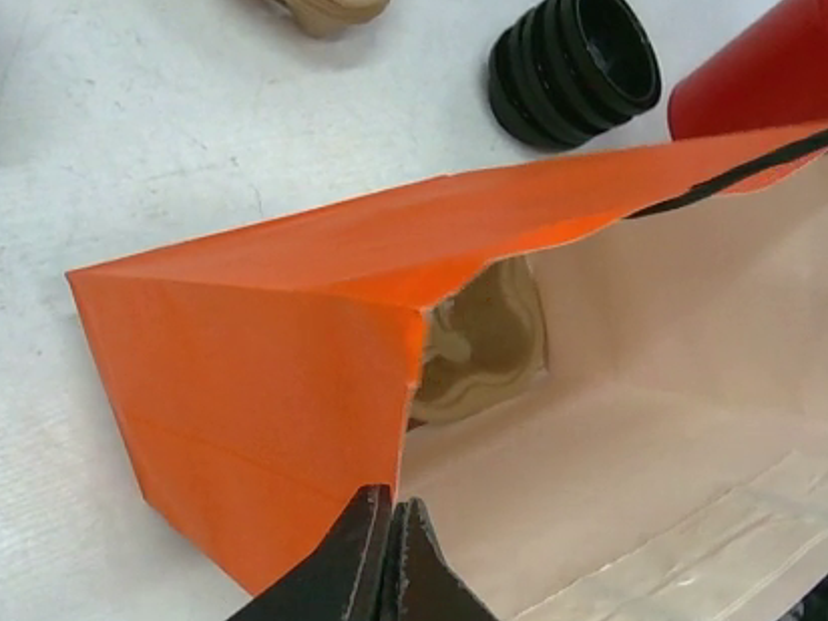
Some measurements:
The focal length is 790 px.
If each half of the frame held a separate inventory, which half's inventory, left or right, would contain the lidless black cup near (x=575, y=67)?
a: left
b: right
b
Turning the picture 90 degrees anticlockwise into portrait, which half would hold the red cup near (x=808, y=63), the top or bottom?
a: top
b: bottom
a
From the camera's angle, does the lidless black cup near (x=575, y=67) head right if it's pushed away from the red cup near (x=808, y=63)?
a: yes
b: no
b
